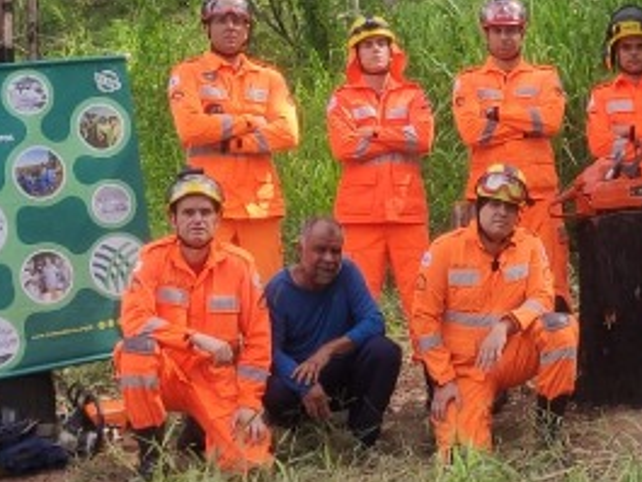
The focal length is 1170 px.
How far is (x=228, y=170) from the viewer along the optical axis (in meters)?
5.30

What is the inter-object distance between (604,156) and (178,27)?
5063 mm

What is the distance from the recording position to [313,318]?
15.6 feet

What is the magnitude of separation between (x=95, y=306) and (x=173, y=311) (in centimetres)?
85

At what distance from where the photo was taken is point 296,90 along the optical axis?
28.7ft

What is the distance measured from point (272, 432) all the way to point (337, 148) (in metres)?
1.33

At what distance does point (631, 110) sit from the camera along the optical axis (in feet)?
16.9

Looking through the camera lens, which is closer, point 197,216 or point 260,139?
point 197,216

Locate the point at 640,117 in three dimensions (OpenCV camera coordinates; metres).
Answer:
(1.44, -0.56, 5.13)

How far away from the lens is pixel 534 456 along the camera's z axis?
4.31 metres

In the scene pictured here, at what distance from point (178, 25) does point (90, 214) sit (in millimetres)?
4894

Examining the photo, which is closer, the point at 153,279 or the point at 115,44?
the point at 153,279

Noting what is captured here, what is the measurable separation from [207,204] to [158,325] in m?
0.48

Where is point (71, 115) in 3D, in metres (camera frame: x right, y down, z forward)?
(-1.06, -0.54, 5.13)

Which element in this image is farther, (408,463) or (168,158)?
(168,158)

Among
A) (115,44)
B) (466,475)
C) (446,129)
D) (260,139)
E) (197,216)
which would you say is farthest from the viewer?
(115,44)

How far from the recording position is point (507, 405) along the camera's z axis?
5139mm

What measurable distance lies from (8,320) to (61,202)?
1.77ft

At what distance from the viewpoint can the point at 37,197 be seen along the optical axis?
5.09 meters

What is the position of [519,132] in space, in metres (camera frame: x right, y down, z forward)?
(0.91, -0.50, 5.28)

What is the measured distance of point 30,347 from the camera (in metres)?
5.05

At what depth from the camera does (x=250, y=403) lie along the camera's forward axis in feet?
14.3

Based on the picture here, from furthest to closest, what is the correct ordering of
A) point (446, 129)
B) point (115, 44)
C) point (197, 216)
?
point (115, 44)
point (446, 129)
point (197, 216)
